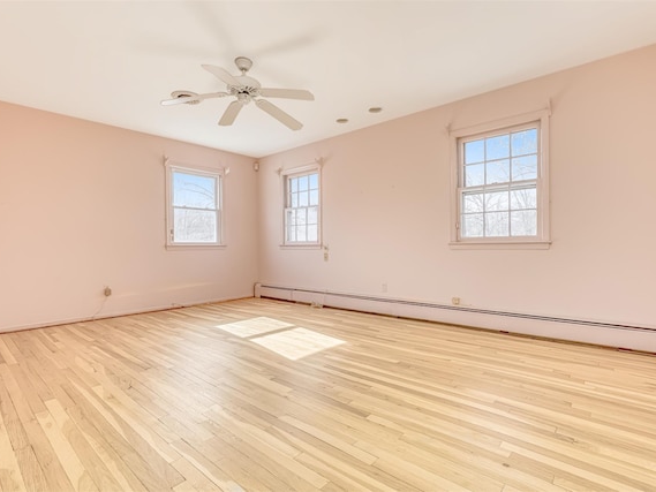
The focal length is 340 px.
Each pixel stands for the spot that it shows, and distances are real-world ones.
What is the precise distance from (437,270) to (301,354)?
216 centimetres

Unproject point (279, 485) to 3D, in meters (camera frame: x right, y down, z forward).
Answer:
(-0.20, 1.01, 1.42)

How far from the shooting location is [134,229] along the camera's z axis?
17.0ft

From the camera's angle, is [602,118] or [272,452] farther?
[602,118]

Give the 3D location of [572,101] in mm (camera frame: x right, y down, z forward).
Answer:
(2466, -1454, 3368)

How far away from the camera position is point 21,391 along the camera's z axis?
241 centimetres

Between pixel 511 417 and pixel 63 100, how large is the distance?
5445 mm

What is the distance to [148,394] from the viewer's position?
2317 mm

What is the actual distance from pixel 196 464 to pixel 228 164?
18.3 feet

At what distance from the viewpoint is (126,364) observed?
115 inches

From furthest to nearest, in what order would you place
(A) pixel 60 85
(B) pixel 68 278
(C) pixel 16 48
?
(B) pixel 68 278 → (A) pixel 60 85 → (C) pixel 16 48

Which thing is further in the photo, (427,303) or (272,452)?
(427,303)

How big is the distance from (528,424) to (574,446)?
0.23 meters

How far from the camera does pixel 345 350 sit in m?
3.23

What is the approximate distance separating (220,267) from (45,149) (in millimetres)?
2993

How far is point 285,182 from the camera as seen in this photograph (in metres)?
6.45

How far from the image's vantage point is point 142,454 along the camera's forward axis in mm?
1651

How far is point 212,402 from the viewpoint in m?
2.20

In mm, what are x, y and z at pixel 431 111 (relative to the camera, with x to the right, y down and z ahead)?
(1354, -1758, 4380)

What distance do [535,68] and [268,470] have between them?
13.5 feet

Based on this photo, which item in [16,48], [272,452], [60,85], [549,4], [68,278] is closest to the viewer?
[272,452]

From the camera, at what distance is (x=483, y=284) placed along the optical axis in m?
3.97
